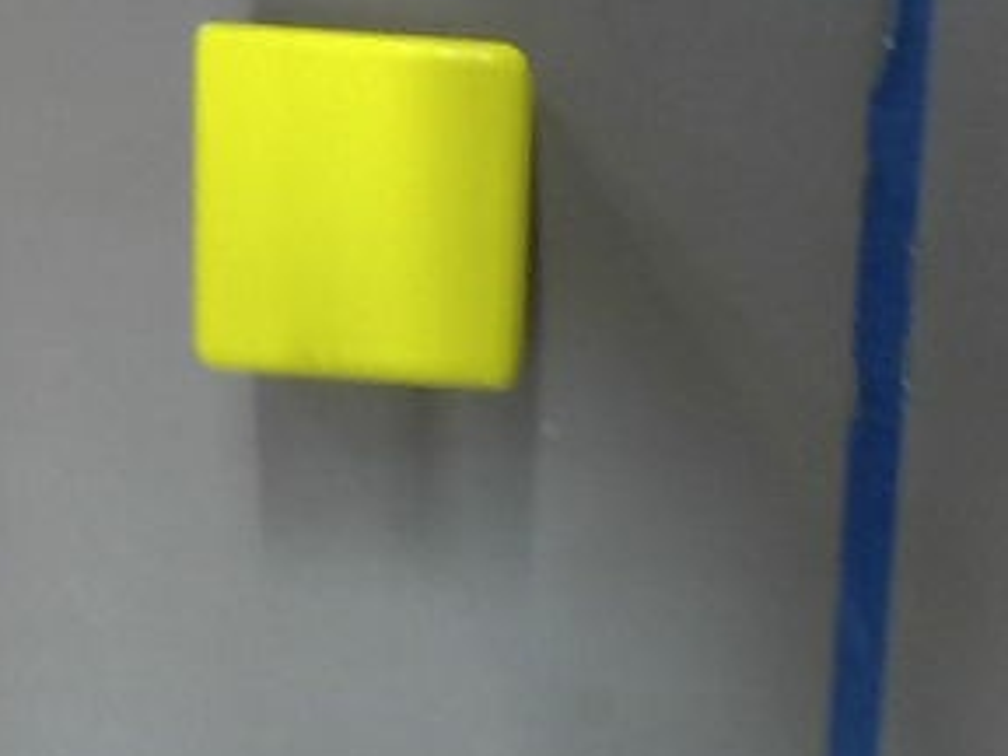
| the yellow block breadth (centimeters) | 5 |
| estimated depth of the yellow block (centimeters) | 26 |
